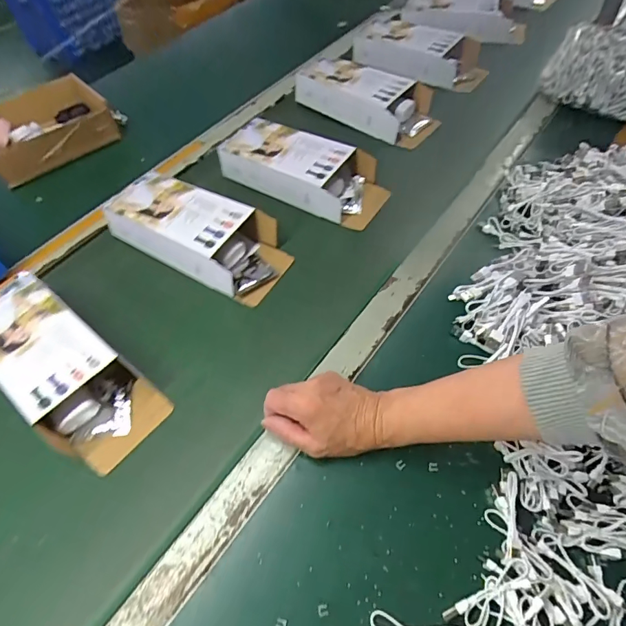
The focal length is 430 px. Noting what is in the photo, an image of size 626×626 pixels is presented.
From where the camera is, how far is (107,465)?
0.438 m

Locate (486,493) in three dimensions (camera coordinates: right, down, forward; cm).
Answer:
(15.7, 16.4, 39.3)

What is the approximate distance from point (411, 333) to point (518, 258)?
0.156 metres

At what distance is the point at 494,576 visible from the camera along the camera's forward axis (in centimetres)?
34.9

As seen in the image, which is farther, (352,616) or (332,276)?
(332,276)

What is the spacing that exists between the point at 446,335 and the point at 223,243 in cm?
29.1

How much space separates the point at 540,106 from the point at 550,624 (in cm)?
72.0

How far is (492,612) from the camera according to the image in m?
0.336

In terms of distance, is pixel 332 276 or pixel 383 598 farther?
pixel 332 276

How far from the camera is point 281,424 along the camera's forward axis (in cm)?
41.4

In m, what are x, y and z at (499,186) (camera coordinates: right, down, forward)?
(0.270, -0.183, 0.628)

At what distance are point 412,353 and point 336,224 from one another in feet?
0.763

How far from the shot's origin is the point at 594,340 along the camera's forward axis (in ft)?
0.890

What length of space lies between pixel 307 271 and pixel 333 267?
0.040 metres

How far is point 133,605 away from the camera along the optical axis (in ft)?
1.189

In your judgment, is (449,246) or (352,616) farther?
(449,246)

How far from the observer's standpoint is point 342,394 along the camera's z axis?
0.407m

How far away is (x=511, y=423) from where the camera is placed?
12.70 inches

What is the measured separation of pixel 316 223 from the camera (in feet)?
2.008

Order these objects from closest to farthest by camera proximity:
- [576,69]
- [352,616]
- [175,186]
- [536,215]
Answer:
[352,616]
[536,215]
[175,186]
[576,69]

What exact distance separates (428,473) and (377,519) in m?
0.063

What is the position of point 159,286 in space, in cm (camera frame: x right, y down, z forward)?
(-20.6, -3.6, 58.2)

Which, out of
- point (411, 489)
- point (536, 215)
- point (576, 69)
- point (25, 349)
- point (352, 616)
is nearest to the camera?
point (352, 616)
